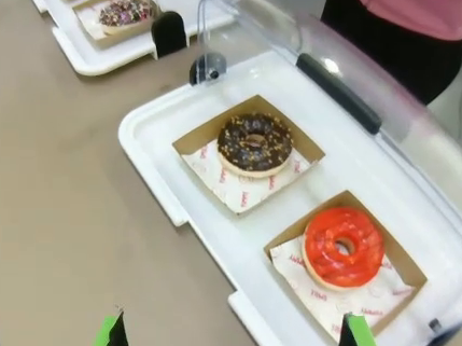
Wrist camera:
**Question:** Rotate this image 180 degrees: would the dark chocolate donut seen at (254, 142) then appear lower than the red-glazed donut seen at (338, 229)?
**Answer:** yes

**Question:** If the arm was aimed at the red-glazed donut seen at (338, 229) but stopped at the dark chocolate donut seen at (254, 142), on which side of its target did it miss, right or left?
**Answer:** left

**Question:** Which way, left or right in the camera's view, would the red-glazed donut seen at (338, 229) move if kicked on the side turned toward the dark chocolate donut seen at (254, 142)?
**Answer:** right

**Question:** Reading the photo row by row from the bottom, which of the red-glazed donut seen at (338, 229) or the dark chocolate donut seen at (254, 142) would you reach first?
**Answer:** the red-glazed donut

